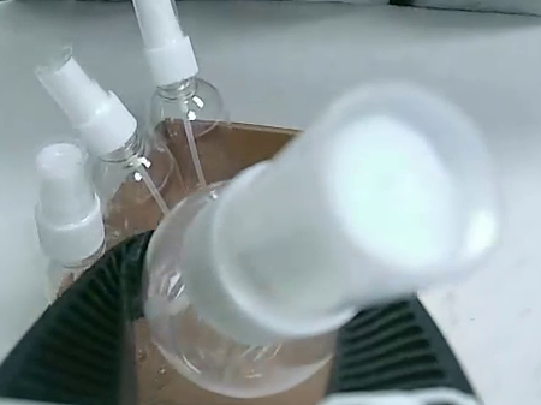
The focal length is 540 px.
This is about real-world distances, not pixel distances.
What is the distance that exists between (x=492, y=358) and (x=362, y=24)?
272mm

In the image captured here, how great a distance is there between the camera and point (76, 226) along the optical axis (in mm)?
183

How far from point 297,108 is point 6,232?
21.1cm

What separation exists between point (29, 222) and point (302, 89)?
20.9 centimetres

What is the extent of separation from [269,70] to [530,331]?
247 mm

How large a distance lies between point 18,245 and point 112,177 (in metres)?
0.135

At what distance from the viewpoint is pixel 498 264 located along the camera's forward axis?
30.4 cm

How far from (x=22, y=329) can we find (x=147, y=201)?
0.378 feet

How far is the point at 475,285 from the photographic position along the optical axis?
297mm

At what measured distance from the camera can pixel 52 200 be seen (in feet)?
0.579

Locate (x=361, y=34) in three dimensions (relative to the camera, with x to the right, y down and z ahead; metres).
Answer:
(0.072, -0.133, 0.426)

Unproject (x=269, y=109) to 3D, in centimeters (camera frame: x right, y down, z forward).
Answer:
(0.0, -6.6, 38.5)

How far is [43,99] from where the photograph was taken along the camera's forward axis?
0.415 metres

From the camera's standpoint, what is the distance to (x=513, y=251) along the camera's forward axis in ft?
1.009

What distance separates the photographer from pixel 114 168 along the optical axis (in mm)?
234

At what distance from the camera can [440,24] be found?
16.71 inches

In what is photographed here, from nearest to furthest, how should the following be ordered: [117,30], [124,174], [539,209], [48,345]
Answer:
[48,345]
[124,174]
[539,209]
[117,30]

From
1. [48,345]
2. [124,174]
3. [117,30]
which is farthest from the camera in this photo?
[117,30]

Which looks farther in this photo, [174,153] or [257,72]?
[257,72]

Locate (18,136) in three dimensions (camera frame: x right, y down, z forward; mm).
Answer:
(-187, -49, 393)

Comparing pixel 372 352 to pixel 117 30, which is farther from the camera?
pixel 117 30

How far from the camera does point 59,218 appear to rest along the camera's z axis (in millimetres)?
179
